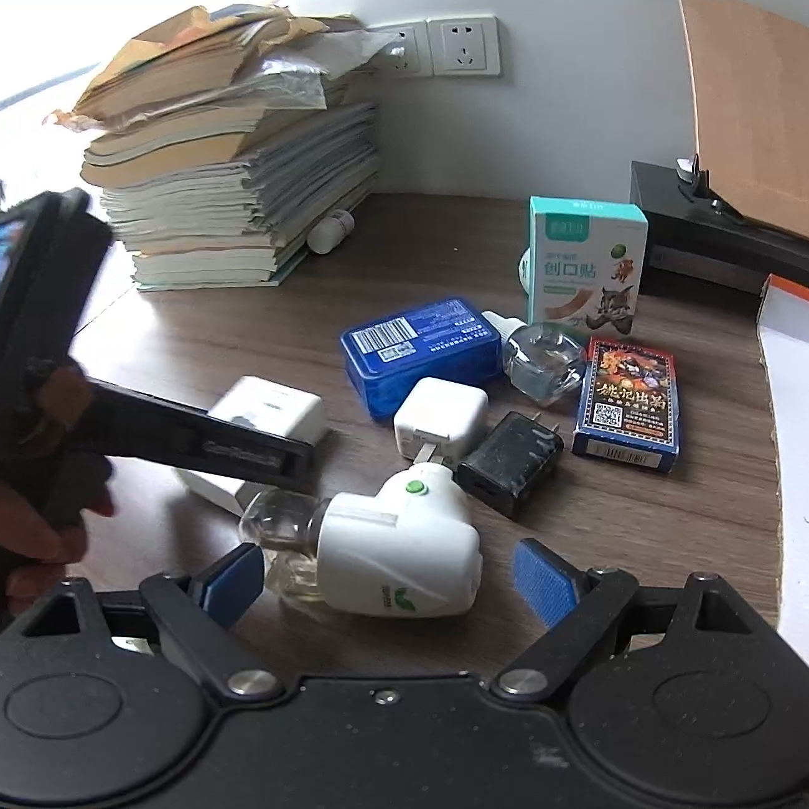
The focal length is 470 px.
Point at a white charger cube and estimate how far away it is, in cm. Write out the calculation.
Location: (441, 417)
Opposite edges: (394, 417), (487, 429)
Apparent size = √((487 − 394)² + (429 − 417)²) = 94 px
Actual size ≈ 4.8 cm
Distance from the camera = focal length × actual size ÷ apparent size = 470 × 4.8 ÷ 94 = 24.0 cm
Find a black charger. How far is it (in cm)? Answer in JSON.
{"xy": [509, 464], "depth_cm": 21.0}
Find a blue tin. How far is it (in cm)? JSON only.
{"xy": [416, 355], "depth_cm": 25.7}
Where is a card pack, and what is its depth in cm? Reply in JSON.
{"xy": [628, 399], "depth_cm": 23.1}
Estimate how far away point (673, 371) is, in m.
0.243
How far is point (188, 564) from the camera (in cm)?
21.0
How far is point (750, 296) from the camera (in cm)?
34.5
